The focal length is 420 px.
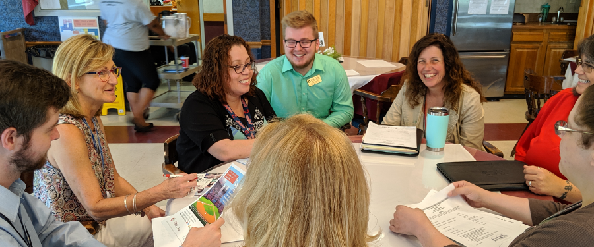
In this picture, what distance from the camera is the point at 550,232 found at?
92cm

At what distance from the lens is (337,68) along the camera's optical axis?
286 cm

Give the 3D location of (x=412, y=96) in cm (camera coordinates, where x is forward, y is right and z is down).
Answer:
(236, 66, -15)

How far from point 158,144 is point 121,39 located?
4.06ft

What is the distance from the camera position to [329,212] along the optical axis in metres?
0.82

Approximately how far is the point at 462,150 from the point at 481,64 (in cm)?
456

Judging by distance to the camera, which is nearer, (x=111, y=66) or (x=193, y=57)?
(x=111, y=66)

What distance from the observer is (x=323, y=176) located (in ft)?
2.62

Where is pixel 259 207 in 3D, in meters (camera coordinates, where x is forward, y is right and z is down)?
(0.84, -0.08, 0.17)

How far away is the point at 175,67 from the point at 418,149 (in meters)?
4.11

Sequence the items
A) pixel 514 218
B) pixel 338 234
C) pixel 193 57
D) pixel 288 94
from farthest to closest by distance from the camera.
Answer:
pixel 193 57, pixel 288 94, pixel 514 218, pixel 338 234

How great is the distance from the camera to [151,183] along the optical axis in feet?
11.0

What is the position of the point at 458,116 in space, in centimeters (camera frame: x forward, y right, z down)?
(222, 86, -4)

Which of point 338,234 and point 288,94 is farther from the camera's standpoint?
point 288,94

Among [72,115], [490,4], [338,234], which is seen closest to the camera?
[338,234]

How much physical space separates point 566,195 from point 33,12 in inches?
256

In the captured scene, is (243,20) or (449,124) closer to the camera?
(449,124)

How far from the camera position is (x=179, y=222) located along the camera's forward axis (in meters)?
1.27

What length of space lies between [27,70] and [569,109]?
2.08 meters

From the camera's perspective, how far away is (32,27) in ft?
19.0

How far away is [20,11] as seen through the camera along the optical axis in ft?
18.8

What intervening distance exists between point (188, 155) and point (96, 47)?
2.06 ft

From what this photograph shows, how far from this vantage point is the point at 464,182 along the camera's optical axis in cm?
140
